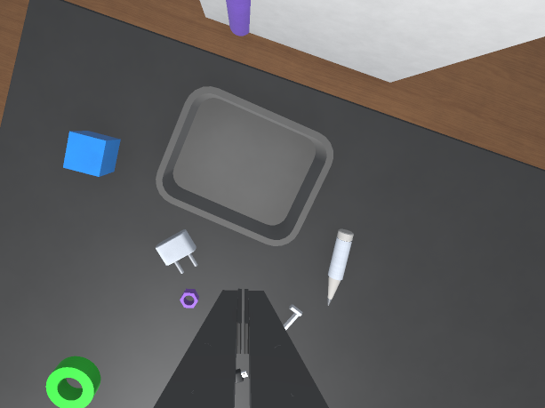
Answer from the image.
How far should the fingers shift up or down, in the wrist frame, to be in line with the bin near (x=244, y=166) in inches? up 0.2
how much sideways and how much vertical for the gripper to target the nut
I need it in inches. left 2.6, down 6.4
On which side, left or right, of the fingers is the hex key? right
